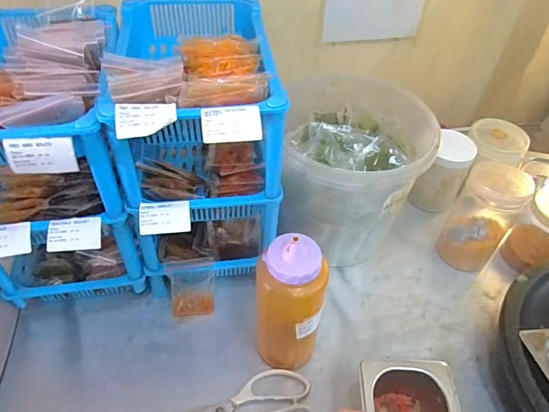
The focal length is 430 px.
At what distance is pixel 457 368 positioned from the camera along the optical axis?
617 millimetres

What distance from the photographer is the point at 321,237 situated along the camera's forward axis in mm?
659

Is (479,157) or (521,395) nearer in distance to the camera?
(521,395)

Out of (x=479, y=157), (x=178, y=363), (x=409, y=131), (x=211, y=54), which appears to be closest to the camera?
(x=211, y=54)

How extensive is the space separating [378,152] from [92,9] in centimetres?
47.0

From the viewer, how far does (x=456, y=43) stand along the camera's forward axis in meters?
0.958

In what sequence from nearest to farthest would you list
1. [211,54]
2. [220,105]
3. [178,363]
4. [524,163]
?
[220,105] → [211,54] → [178,363] → [524,163]

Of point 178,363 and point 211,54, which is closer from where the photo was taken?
point 211,54

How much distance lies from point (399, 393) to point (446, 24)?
752mm

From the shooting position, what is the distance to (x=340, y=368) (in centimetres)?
61.5

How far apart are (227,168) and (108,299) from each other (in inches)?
11.09

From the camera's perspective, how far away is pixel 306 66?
91.4cm

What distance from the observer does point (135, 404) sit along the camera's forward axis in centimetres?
56.5

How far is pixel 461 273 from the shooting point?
0.738 metres

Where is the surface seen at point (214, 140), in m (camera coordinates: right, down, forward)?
(-0.061, -0.067, 0.437)

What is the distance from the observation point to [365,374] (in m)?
0.507

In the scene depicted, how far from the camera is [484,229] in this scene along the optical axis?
2.310 ft

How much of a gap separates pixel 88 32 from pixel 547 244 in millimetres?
758

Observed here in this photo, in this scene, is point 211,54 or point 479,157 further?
point 479,157

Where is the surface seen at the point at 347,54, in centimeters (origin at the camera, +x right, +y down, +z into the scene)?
(15.8, -32.5, 92.3)

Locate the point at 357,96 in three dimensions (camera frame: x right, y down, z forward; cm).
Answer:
(13.9, -18.4, 72.2)

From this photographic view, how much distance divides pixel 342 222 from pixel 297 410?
0.267 m

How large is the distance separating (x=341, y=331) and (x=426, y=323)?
13.3 cm
